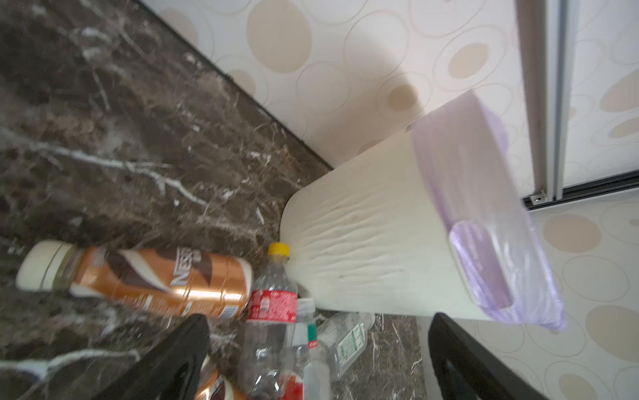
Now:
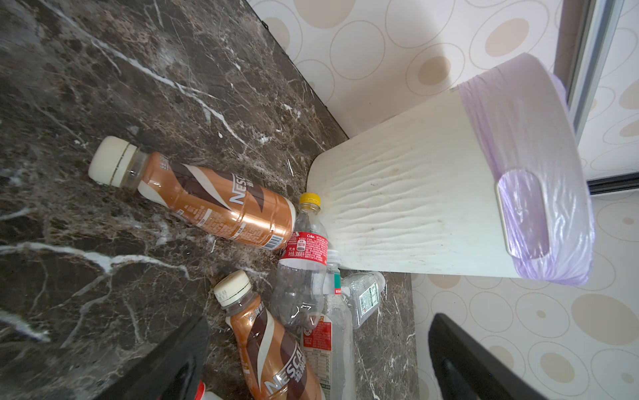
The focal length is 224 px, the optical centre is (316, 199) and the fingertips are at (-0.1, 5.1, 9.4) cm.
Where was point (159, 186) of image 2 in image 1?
[93, 282]
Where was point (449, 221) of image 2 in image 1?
[411, 271]
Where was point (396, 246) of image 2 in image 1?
[367, 293]
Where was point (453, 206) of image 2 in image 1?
[412, 256]
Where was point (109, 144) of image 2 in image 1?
[37, 253]
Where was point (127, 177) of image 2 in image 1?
[57, 281]
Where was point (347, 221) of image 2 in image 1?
[317, 268]
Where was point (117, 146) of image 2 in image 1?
[46, 253]
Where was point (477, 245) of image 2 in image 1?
[442, 294]
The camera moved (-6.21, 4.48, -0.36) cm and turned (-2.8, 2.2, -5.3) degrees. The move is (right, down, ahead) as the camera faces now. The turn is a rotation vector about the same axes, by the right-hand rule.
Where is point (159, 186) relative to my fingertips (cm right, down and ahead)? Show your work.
Same point in image 1: (93, 282)
Lens distortion: small
Corrected for the turn = (93, 282) rotated by (2.8, -2.2, 5.3) degrees = (72, 251)
Disparity in x = 72 - 159 = -87 px
Pixels from centre = 72 - 316 = -244 px
Depth = (focal length * move right - pixels from centre * move ahead) / disparity = (224 * (-6.21) - (-244) * (-0.36)) / (-87) = (-1391.04 - 87.84) / (-87) = -1478.88 / (-87) = 17.0 cm
Right of the camera = (x - centre x) * depth / focal length = (159 - 316) * 17.0 / 224 = -11.9 cm
Down from the camera = (y - centre y) * depth / focal length = (186 - 199) * 17.0 / 224 = -1.0 cm
Offset = (right, down, depth) - fingertips = (-11.9, -1.0, 17.0) - (-0.1, 5.1, 9.4) = (-11.8, -6.1, 7.6) cm
Between the fingers? no
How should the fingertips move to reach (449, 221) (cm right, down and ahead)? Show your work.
Same point in image 1: (411, 271)
Lens distortion: small
Corrected for the turn = (411, 271) rotated by (2.8, -2.2, 5.3) degrees = (393, 266)
Disparity in x = 393 - 449 = -56 px
Pixels from centre = 393 - 316 = 77 px
Depth = (focal length * move right - pixels from centre * move ahead) / disparity = (224 * (-6.21) - 77 * (-0.36)) / (-56) = (-1391.04 - (-27.72)) / (-56) = -1363.32 / (-56) = 24.3 cm
Right of the camera ≈ 14.4 cm
Down from the camera ≈ 2.2 cm
Offset = (right, down, depth) - fingertips = (14.4, 2.2, 24.3) - (-0.1, 5.1, 9.4) = (14.5, -2.9, 14.9) cm
Between the fingers? no
